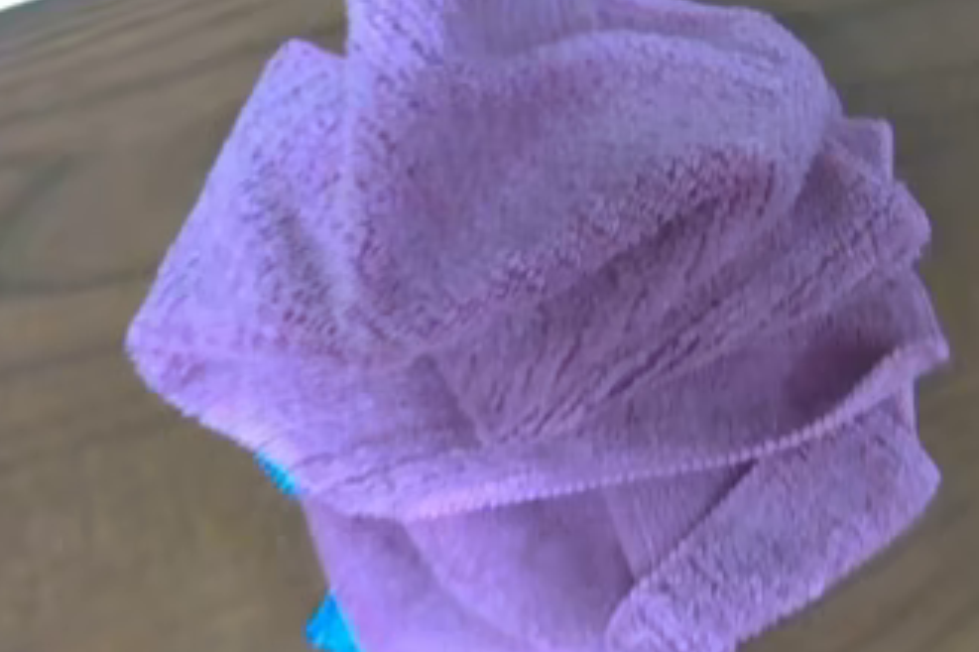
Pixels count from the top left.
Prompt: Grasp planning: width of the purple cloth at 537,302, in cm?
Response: Approx. 18.0 cm

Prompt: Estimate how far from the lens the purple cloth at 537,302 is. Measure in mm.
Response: Approx. 197 mm

